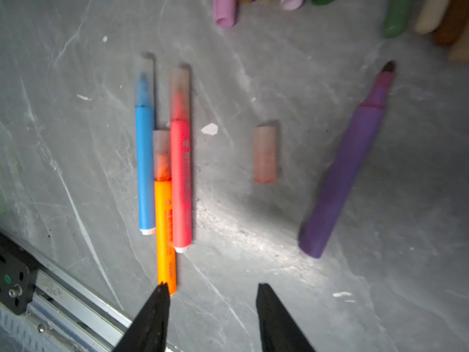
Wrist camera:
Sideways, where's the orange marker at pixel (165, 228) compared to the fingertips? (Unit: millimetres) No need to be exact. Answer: 35 millimetres to the left
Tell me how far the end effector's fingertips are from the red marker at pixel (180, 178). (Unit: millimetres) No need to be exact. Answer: 84 millimetres
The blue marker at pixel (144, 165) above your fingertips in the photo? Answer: Yes
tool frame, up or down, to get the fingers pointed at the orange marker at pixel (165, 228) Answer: Down
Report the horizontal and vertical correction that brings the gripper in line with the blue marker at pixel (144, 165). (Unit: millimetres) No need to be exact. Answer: 51 millimetres to the left, then 21 millimetres up
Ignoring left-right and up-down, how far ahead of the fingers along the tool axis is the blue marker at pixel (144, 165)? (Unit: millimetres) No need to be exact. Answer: 91 millimetres
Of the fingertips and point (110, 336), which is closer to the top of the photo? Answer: The fingertips
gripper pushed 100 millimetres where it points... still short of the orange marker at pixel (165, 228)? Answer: No
